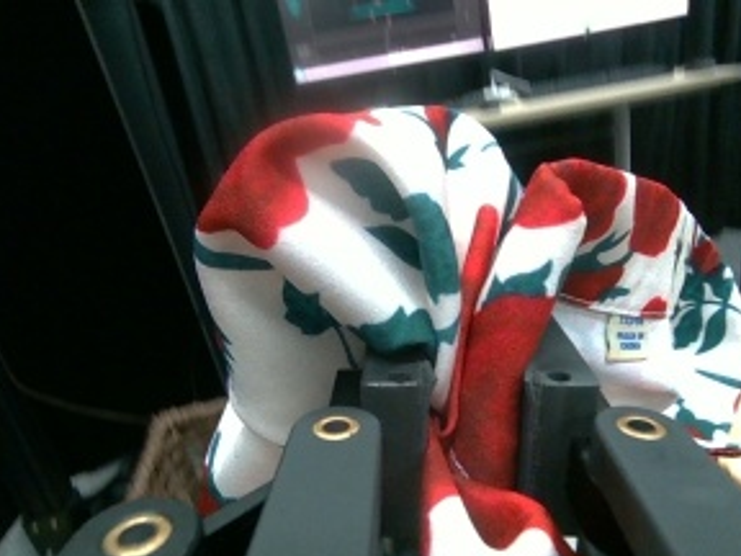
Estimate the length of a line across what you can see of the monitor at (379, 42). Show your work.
Physical size ≈ 59.5 cm
Endpoints: (286, 42), (484, 42)
Size in pixels = 484 - 286 = 198 px
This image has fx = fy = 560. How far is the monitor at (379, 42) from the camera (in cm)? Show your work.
Distance from the camera = focal length * physical size / size in pixels = 560 * 59.5 / 198 = 168.3 cm
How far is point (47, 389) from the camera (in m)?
1.210
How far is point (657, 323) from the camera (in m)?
0.154
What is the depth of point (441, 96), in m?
1.856
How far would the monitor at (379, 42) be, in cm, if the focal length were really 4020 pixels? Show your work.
Distance from the camera = focal length * physical size / size in pixels = 4020 * 59.5 / 198 = 1208.0 cm
